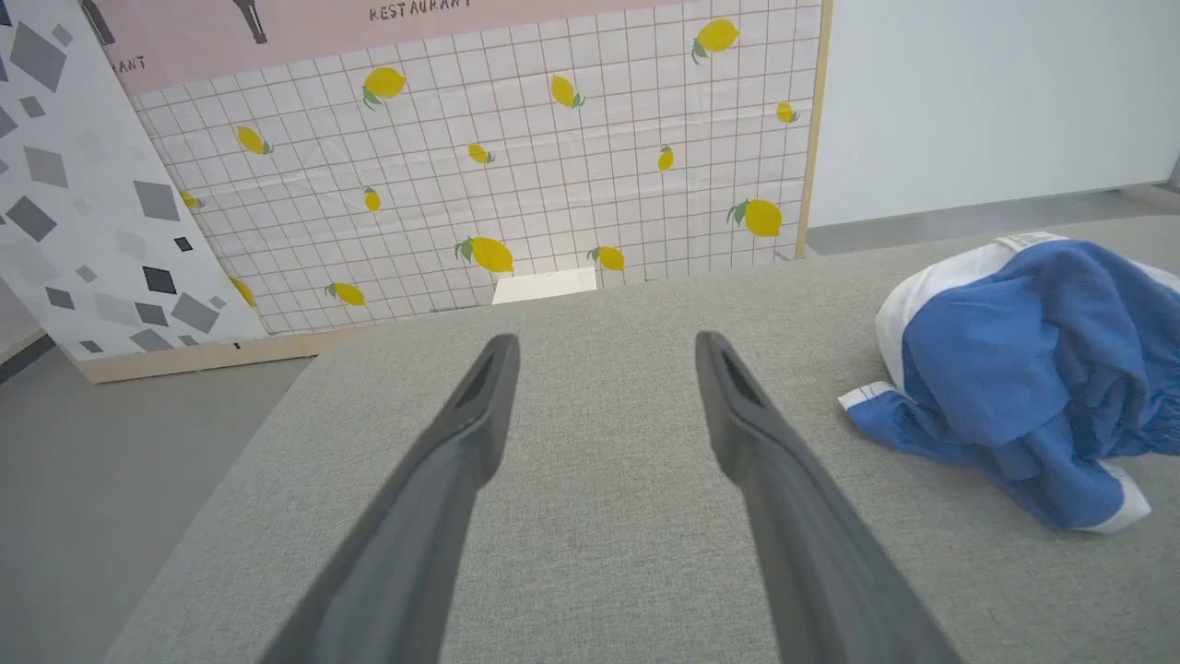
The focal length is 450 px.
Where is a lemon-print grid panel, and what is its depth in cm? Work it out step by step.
Location: (515, 185)
Opposite edges: (193, 212), (811, 118)
Size in pixels = sqrt((811 - 193)^2 + (212 - 118)^2) = 625 px
Real size: about 120.6 cm
Distance = focal length * real size / size in pixels = 450 * 120.6 / 625 = 86.8 cm
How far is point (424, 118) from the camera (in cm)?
79.0
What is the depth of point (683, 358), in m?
0.346
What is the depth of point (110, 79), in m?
0.715
